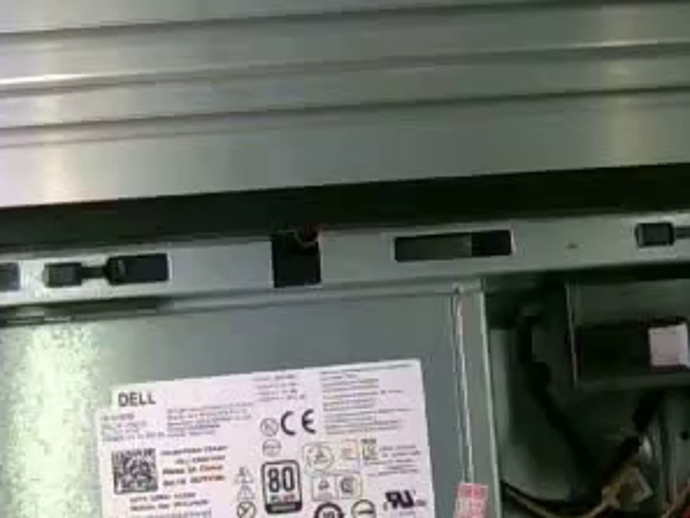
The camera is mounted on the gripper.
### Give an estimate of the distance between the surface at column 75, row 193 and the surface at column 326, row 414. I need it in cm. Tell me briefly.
Close to 20.6 centimetres.

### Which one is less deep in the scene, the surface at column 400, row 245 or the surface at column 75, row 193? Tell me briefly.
That's the surface at column 400, row 245.

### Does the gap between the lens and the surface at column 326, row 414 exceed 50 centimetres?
No

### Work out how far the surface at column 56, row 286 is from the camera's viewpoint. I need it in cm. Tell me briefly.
The surface at column 56, row 286 sits about 20.5 centimetres away.

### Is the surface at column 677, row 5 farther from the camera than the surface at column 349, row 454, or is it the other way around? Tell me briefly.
The surface at column 677, row 5 is the more distant one.

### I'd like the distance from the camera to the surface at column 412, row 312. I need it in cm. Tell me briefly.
It's about 21.8 centimetres away.

